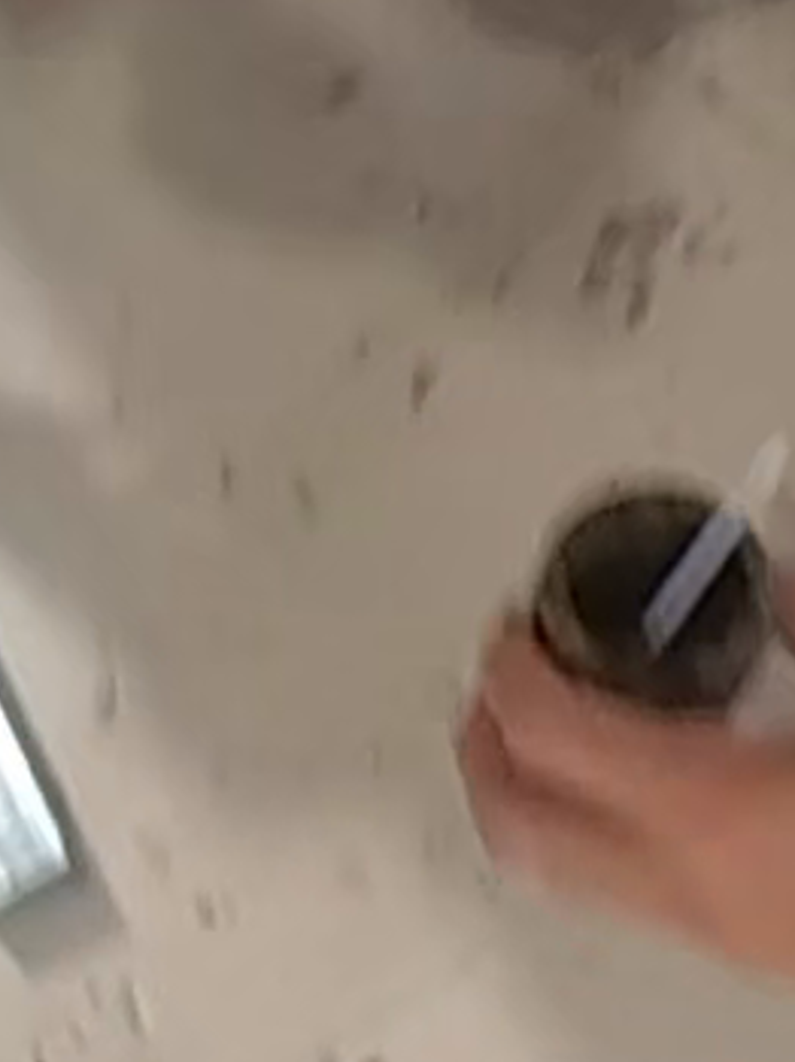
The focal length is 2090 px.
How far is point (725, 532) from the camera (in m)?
0.48
